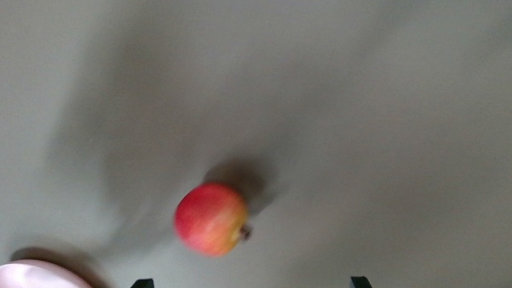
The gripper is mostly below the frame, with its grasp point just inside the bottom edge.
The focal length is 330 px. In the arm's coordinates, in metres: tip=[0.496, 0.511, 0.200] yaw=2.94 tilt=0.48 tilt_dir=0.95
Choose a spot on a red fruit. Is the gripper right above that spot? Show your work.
Red fruit: at (210, 216)
Where the gripper would land: (302, 120)
Offset right in the picture: about -0.083 m
Offset up in the picture: about -0.086 m
Picture right, in the arm's axes = (cos(yaw), sin(yaw)) = (cos(2.94), sin(2.94)) = (-0.980, 0.200)
Picture up, in the arm's axes = (-sin(yaw), cos(yaw)) = (-0.200, -0.980)
Move = offset right * picture right + offset up * picture up = -0.083 * (-0.980, 0.200) + (-0.086) * (-0.200, -0.980) = (0.099, 0.068) m
Target = tip + move = (0.496, 0.511) + (0.099, 0.068) = (0.595, 0.579) m
Length of the move = sqrt(0.099^2 + 0.068^2) = 0.120 m
Lined up (within 0.02 m)? 0.120 >= 0.02, so no
